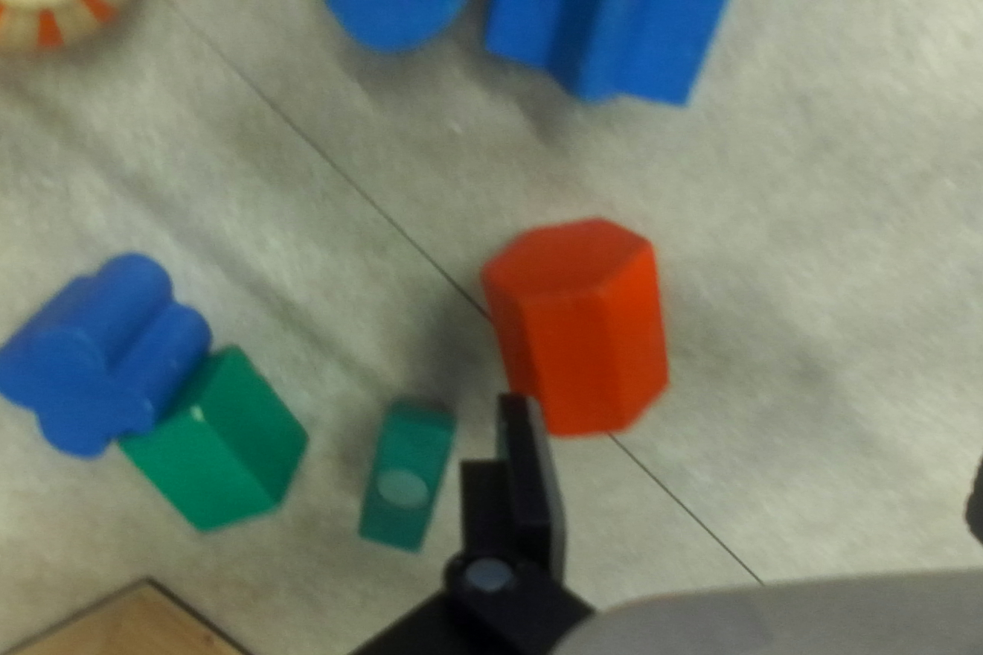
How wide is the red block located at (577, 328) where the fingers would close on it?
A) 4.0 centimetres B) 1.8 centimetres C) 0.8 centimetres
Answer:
A) 4.0 centimetres
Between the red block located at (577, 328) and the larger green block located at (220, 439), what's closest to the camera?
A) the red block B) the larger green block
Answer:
A) the red block
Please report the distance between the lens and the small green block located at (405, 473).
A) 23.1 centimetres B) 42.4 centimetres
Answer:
A) 23.1 centimetres
